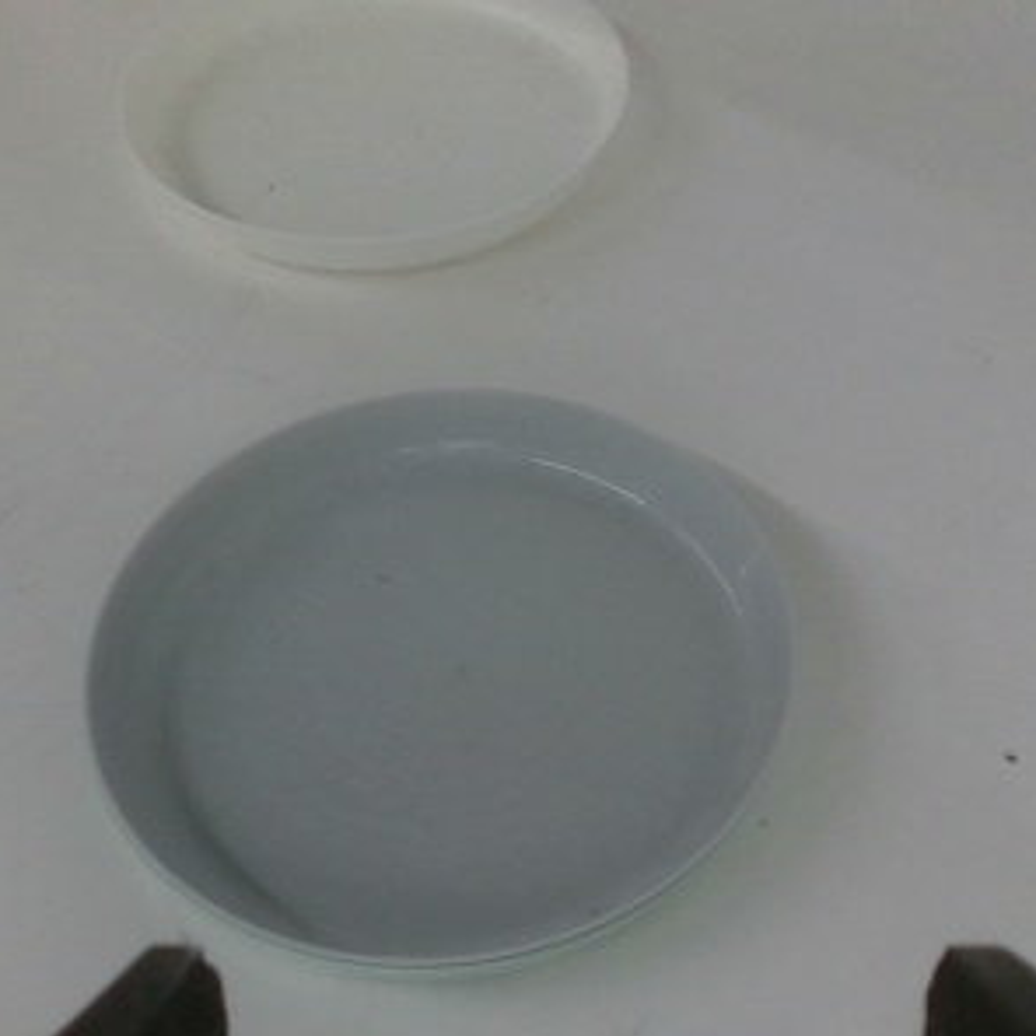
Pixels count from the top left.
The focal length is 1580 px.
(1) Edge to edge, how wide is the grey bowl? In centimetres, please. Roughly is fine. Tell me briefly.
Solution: About 18 centimeters.
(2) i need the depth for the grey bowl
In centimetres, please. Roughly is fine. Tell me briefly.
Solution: It's roughly 43 centimeters from the lens.
